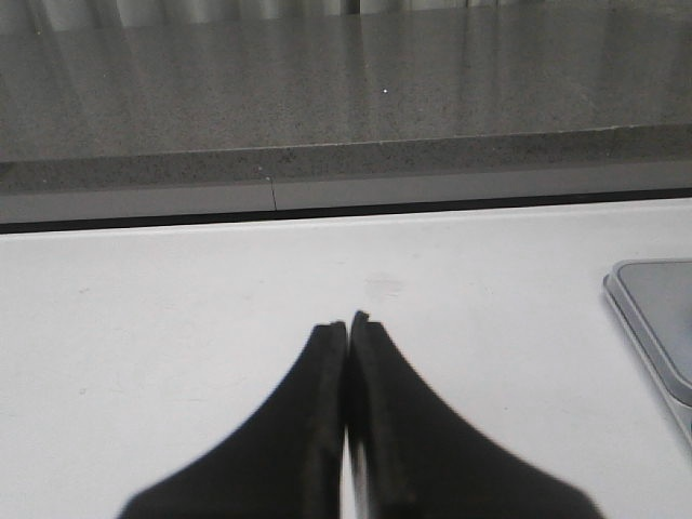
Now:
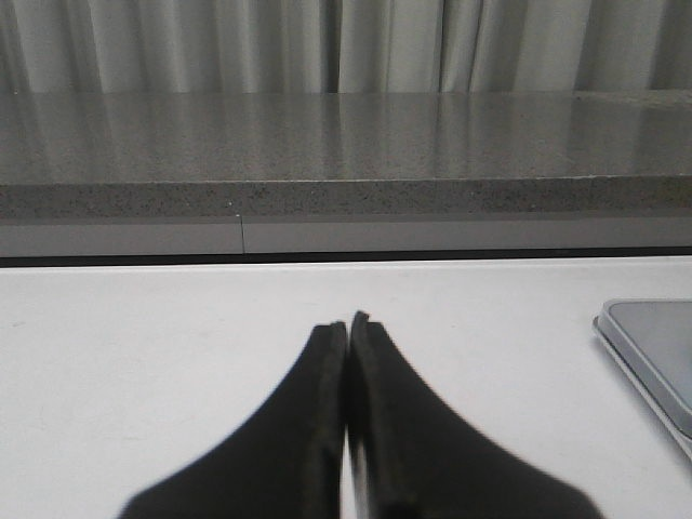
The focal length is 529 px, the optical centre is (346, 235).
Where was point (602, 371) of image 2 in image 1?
[608, 328]
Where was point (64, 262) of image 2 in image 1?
[114, 224]
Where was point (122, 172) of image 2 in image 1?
[157, 139]
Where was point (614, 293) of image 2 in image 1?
[629, 244]
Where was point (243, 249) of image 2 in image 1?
[275, 206]
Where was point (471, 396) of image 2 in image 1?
[486, 355]
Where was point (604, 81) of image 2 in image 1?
out of view
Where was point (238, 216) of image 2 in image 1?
[268, 179]
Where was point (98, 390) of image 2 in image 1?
[163, 355]
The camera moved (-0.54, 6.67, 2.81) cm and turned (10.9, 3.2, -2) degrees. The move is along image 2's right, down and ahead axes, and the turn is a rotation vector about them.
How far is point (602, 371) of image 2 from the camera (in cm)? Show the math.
In image 1: (608, 328)
Lens distortion: small
Corrected for the turn = (608, 328) rotated by (-10.9, -3.2, 2) degrees = (580, 442)
Shift in y = 442 − 371 = 71 px
Pixels from centre = 442 − 235 = 207 px
Depth = (focal length × move down − pixels from centre × move ahead) / shift = (529 × 6.67 − 207 × 2.81) / 71 = (3528.43 − 581.67) / 71 = 2946.76 / 71 = 41.5 cm
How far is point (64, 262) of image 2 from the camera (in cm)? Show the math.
In image 1: (114, 224)
Lens distortion: small
Corrected for the turn = (114, 224) rotated by (-10.9, -3.2, 2) degrees = (73, 318)
Shift in y = 318 − 262 = 56 px
Pixels from centre = 318 − 235 = 83 px
Depth = (focal length × move down − pixels from centre × move ahead) / shift = (529 × 6.67 − 83 × 2.81) / 56 = (3528.43 − 233.23) / 56 = 3295.2 / 56 = 58.8 cm
